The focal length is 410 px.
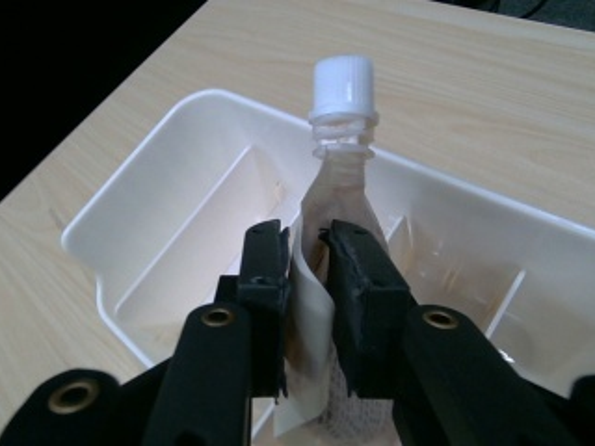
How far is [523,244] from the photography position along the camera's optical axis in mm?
169

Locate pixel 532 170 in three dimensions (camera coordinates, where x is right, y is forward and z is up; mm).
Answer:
(145, 262, 33)

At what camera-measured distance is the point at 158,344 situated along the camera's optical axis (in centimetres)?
24.2

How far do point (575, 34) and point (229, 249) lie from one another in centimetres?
28.9

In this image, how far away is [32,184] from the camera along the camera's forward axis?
376 mm

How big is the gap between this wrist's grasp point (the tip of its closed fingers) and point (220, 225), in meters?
0.141

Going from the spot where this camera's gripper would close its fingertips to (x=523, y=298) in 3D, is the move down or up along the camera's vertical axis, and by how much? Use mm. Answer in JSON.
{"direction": "down", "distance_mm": 28}

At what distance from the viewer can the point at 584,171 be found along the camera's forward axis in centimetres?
25.4

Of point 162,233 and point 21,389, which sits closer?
point 162,233

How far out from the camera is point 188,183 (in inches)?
9.89

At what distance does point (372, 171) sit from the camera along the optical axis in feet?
0.638

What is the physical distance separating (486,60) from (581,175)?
0.373ft

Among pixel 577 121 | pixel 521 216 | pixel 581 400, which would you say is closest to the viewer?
pixel 581 400

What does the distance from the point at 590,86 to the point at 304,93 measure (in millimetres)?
198

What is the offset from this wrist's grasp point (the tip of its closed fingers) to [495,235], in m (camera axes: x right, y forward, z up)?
(0.082, 0.062, 0.001)

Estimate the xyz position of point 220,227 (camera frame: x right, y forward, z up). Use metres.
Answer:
(-0.048, 0.246, -0.003)

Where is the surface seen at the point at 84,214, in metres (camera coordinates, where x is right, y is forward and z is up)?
(-0.116, 0.210, 0.005)

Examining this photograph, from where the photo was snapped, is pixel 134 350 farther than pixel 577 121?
No

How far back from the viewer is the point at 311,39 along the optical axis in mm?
373

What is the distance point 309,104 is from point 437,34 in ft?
0.389

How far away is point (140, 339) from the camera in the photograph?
228 millimetres

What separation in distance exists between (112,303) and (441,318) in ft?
0.685

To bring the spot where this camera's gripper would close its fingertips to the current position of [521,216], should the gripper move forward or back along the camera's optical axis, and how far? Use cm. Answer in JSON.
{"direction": "forward", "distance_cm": 4.5}

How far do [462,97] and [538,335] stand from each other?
0.174 meters

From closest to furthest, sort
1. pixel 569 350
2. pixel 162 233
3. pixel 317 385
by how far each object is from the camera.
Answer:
pixel 317 385 → pixel 569 350 → pixel 162 233

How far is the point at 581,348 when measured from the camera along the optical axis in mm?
178

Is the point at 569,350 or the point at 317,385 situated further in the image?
the point at 569,350
